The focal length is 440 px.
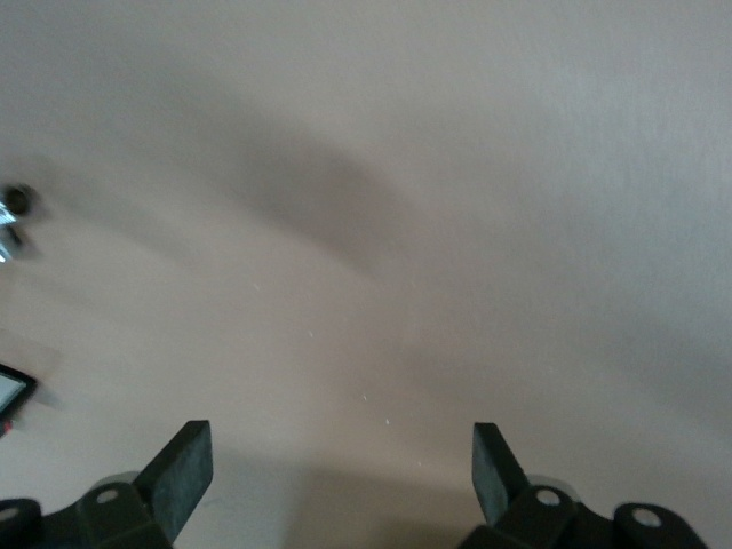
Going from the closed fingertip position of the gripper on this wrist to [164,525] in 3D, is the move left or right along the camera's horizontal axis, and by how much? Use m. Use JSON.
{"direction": "left", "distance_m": 0.046}

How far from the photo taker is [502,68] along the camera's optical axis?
0.189 meters

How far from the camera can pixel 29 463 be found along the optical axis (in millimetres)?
348

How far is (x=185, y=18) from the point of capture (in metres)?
0.188

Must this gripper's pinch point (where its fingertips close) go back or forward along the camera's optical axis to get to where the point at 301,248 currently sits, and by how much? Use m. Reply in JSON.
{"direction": "forward", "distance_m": 0.074}

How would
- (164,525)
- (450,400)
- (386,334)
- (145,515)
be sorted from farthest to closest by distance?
(450,400)
(386,334)
(164,525)
(145,515)

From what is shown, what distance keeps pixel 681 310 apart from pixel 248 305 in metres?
0.243

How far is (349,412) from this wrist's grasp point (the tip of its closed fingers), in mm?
136

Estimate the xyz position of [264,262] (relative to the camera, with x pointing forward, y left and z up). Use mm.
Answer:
(244, 58, 9)

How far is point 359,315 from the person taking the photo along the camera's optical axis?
0.843 feet

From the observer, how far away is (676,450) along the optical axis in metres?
0.295

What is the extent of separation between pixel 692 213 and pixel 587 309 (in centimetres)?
6.9

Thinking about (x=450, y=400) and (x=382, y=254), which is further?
(x=450, y=400)

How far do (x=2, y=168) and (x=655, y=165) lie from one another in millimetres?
323

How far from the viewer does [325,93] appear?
0.652 ft

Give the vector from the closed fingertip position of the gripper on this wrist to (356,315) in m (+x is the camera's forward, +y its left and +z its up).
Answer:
(0.093, -0.003, 0.042)

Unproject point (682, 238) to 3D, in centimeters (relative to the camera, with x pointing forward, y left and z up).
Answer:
(22.1, -15.8, 2.1)

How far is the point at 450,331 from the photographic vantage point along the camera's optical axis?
10.18 inches

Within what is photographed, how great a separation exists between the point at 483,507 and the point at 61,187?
0.247m

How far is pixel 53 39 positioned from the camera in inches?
7.68

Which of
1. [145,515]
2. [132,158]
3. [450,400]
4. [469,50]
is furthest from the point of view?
[450,400]

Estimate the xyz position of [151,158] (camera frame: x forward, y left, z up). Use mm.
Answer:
(219, 108, 60)

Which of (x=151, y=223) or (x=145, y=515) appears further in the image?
(x=151, y=223)

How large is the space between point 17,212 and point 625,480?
0.416m

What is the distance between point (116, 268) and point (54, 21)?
0.122 m

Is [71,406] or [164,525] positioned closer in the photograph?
[164,525]

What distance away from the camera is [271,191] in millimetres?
223
